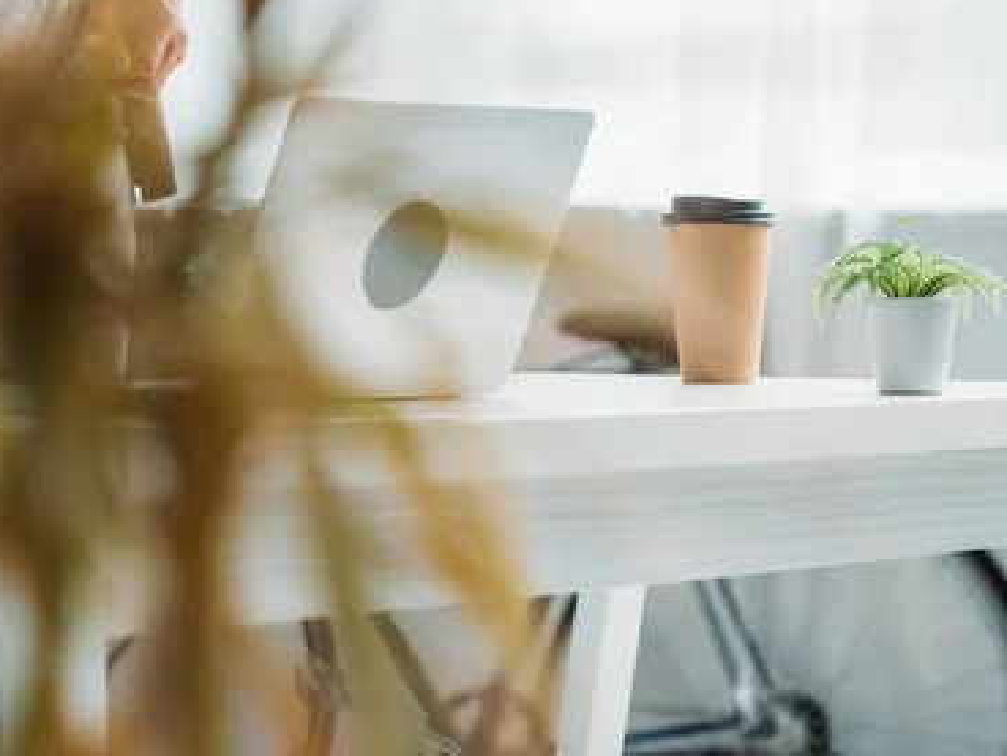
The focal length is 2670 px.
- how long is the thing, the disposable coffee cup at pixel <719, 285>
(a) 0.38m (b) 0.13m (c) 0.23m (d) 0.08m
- b
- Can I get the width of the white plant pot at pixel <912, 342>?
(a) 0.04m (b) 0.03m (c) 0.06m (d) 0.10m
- c
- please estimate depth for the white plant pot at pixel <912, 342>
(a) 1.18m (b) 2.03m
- b
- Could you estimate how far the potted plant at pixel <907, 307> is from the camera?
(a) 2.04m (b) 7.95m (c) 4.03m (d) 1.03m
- a
